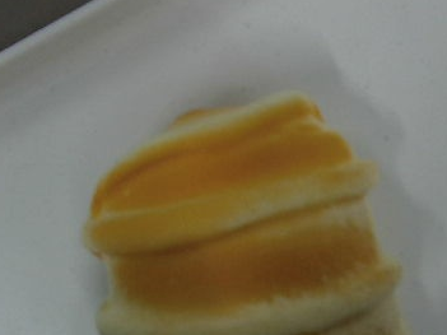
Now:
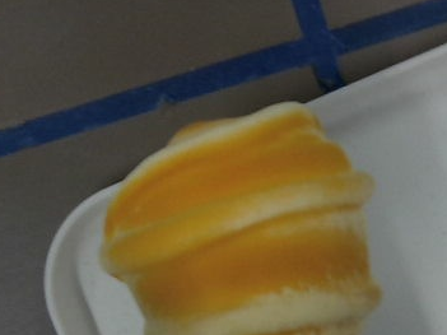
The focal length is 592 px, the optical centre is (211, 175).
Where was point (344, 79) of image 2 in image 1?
out of view
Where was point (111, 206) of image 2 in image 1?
moved
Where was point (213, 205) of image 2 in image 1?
moved
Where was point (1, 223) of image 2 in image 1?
out of view
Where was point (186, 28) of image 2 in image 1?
out of view
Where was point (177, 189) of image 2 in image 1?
moved
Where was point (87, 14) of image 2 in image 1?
out of view
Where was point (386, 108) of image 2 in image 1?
out of view
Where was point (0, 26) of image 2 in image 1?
out of view
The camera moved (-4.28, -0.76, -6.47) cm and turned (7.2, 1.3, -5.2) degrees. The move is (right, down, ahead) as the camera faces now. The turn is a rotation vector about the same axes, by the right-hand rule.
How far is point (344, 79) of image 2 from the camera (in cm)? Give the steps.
Match in image 1: out of view, so can't triangulate
Estimated depth ≈ 21.8 cm
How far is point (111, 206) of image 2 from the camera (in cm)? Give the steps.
Match in image 1: it moved, so can't triangulate
Estimated depth ≈ 13.5 cm
